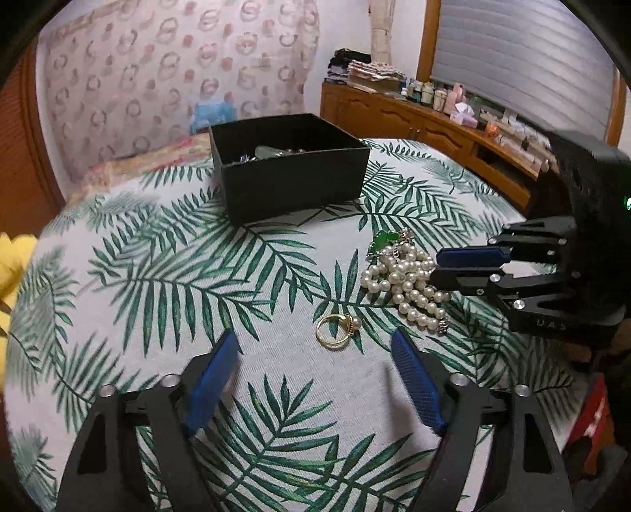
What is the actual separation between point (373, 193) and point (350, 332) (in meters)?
0.17

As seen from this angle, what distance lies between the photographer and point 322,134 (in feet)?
0.82

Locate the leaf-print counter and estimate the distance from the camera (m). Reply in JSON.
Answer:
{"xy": [158, 276], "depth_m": 0.153}

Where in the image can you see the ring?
[335,329]

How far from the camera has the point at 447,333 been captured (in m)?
0.14

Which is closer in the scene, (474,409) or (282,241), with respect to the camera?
(474,409)

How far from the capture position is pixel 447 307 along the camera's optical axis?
155 millimetres

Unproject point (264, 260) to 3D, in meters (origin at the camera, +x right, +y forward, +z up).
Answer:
(-0.037, 0.171, 0.006)

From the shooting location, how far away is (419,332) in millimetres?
143

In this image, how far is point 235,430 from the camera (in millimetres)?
97

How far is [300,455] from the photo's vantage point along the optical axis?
0.09 m

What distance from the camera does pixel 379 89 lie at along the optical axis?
132.0 centimetres

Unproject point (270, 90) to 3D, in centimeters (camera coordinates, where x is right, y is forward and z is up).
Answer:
(-36.9, 159.4, 147.2)

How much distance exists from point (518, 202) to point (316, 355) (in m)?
1.20

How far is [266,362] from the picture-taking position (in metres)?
0.12

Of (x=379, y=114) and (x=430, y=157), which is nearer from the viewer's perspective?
(x=430, y=157)

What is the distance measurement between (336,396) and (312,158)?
6.45 inches

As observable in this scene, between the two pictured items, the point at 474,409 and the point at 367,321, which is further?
the point at 367,321

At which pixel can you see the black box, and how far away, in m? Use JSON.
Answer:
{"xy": [292, 185], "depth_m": 0.186}

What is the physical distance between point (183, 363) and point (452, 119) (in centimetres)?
149.9
